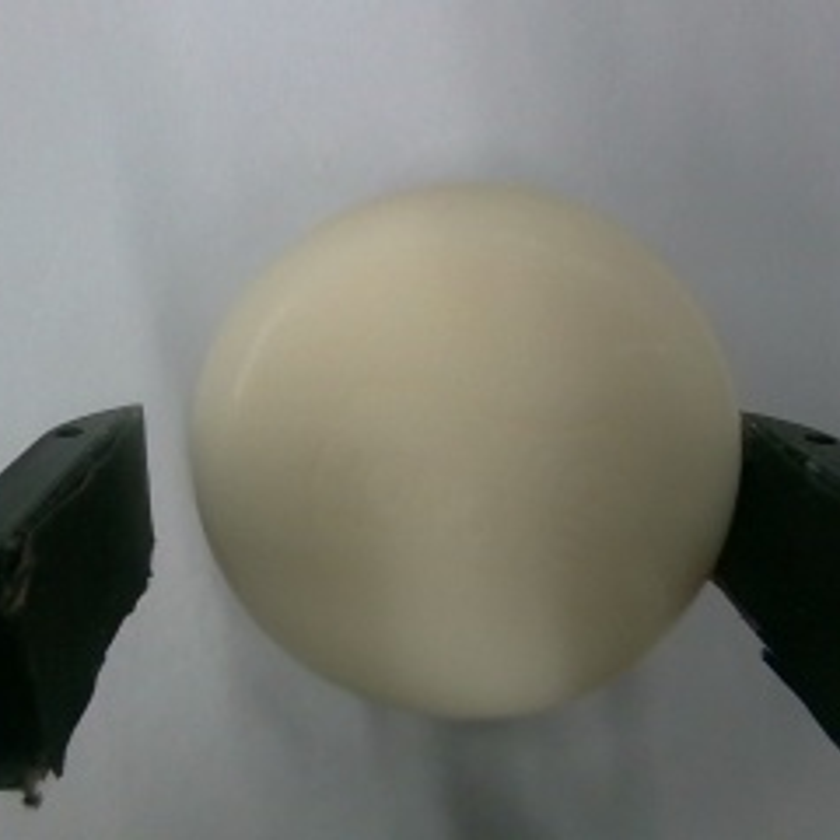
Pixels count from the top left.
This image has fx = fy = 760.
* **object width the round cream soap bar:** 0.058 m
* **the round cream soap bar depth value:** 0.082 m
